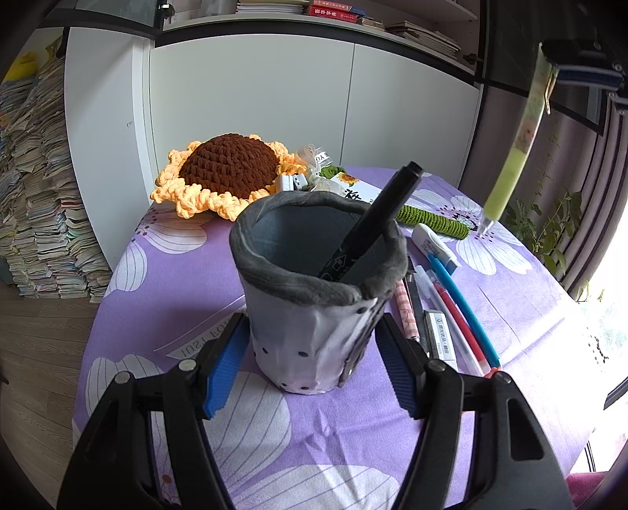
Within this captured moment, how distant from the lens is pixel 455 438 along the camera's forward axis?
0.04 metres

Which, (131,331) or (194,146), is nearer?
(131,331)

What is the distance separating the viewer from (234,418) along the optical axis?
0.11 metres

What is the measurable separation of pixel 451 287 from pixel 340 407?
0.14 m

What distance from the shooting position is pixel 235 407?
11.6 cm

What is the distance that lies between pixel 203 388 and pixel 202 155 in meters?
0.26

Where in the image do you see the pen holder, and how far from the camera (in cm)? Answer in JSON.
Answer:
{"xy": [314, 298], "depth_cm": 6.8}

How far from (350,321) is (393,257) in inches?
1.08

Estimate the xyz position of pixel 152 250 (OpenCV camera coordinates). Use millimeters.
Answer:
(-176, -7, 217)

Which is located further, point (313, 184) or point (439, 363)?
point (313, 184)

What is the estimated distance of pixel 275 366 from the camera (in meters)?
0.11

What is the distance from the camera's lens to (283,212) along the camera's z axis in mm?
114

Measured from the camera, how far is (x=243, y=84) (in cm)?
45.0

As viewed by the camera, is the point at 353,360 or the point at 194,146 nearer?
the point at 353,360

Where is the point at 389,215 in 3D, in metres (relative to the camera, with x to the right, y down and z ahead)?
(0.029, -0.016, 0.090)

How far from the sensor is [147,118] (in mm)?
416

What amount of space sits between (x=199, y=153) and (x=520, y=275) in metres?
0.45

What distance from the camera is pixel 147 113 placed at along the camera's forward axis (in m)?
0.41
